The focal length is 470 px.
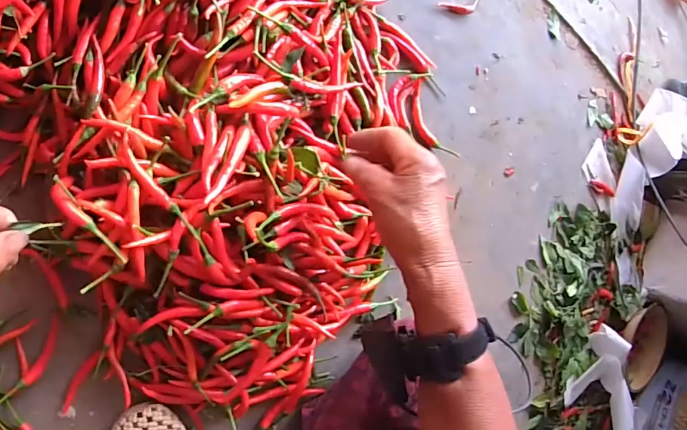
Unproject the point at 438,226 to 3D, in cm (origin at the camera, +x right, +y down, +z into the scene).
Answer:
(7.2, 0.8, 34.8)

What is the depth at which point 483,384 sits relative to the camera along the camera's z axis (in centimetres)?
32.7

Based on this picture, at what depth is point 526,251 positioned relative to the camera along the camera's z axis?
0.625m

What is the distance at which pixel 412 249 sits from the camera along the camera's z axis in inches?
13.36

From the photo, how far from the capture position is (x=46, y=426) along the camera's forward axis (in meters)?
0.383

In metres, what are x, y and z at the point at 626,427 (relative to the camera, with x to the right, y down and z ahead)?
(0.506, 0.320, 0.622)

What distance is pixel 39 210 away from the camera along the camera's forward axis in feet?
1.248

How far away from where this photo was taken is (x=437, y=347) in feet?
1.081

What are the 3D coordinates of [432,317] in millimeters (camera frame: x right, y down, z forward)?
(69, 74, 340)

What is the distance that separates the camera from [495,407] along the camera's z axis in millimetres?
326

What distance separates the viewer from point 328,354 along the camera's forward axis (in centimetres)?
50.2

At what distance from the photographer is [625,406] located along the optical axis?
624 millimetres
